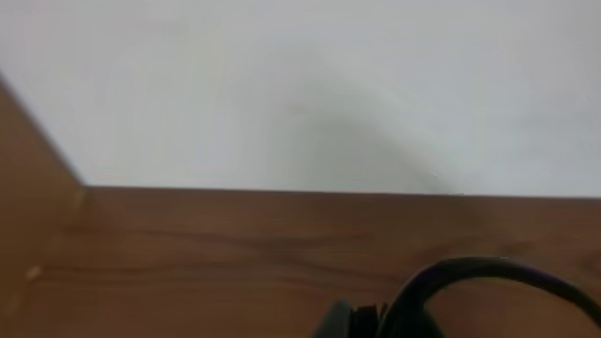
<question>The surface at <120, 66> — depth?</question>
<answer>around 62.2 centimeters</answer>
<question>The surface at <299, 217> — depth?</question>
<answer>around 72.8 centimeters</answer>
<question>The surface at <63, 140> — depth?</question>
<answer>around 75.4 centimeters</answer>
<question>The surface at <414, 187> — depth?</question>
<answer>around 70.3 centimeters</answer>
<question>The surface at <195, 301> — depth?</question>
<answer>around 67.3 centimeters</answer>
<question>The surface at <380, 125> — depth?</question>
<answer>around 61.9 centimeters</answer>
